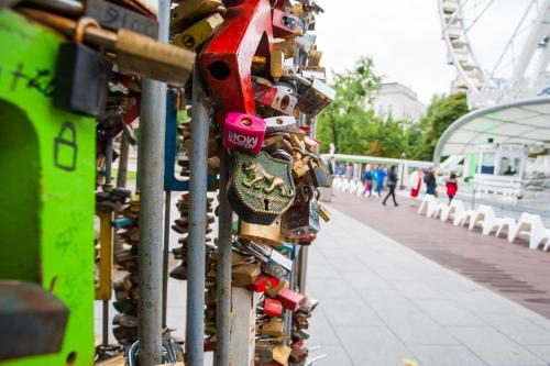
1. Which is nearest the camera out of the metal pole seen at x=196, y=225 and the spot at x=54, y=37?
the spot at x=54, y=37
2. What's the depth of the gold padlock seen at x=198, y=32 in this frame?
46.0 centimeters
3. Depth estimate for the black padlock seen at x=80, y=79, please.
29.8 centimeters
